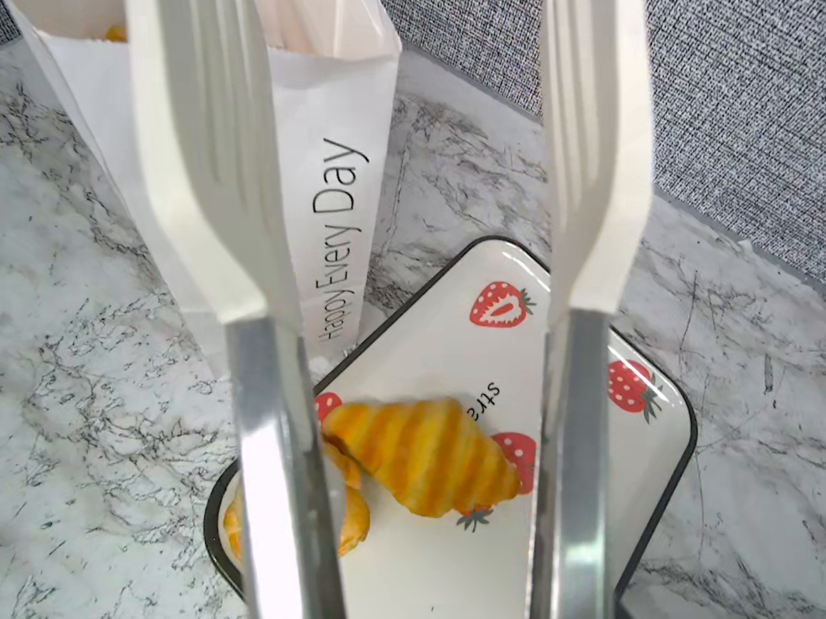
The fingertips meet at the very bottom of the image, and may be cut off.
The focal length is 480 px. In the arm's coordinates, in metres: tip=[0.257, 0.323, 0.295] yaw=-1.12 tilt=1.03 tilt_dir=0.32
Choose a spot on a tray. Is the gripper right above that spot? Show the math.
Tray: pixel (435, 576)
Spot straight below the gripper: (474, 589)
Offset right in the image: about 0.044 m, ignoring height (the point only appears left of the landing spot because of the viewpoint)
Offset up in the image: about 0.026 m
Image right, in the arm's axes = (cos(yaw), sin(yaw)) = (cos(-1.12), sin(-1.12)) = (0.436, -0.900)
Image up, in the arm's axes = (-sin(yaw), cos(yaw)) = (0.900, 0.436)
Move = offset right * image right + offset up * image up = 0.044 * (0.436, -0.900) + 0.026 * (0.900, 0.436) = (0.043, -0.028) m
New position = tip + move = (0.257, 0.323) + (0.043, -0.028) = (0.300, 0.295) m
Distance to move = sqrt(0.043^2 + (-0.028)^2) = 0.051 m
Lined up (within 0.02 m)? 0.051 >= 0.02, so no
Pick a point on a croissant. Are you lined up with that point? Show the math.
Croissant: pixel (420, 445)
Spot straight below the gripper: (474, 589)
Offset right in the image: about 0.022 m, ignoring height (the point only appears left of the landing spot because of the viewpoint)
Offset up in the image: about 0.098 m
Image right, in the arm's axes = (cos(yaw), sin(yaw)) = (cos(-1.12), sin(-1.12)) = (0.436, -0.900)
Image up, in the arm's axes = (-sin(yaw), cos(yaw)) = (0.900, 0.436)
Move = offset right * image right + offset up * image up = 0.022 * (0.436, -0.900) + 0.098 * (0.900, 0.436) = (0.098, 0.023) m
New position = tip + move = (0.257, 0.323) + (0.098, 0.023) = (0.355, 0.346) m
Distance to move = sqrt(0.098^2 + 0.023^2) = 0.101 m
Lined up (within 0.02 m)? 0.101 >= 0.02, so no
